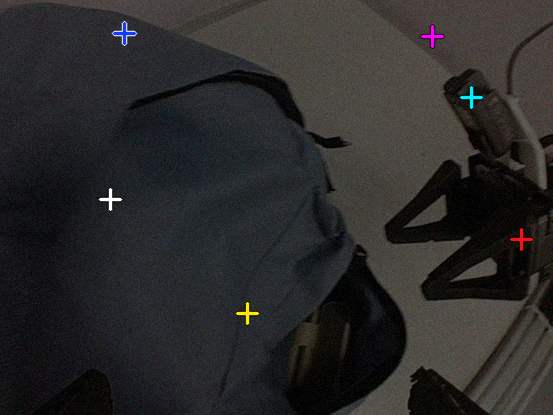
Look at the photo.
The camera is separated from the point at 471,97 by 192 millimetres.
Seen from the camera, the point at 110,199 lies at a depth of 154 millimetres.
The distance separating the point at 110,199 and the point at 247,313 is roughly 130 millimetres.
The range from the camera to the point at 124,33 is 129 millimetres.
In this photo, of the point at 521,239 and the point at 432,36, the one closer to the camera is the point at 521,239.
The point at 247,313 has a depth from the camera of 246 millimetres.
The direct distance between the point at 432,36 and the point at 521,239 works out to 613 millimetres.
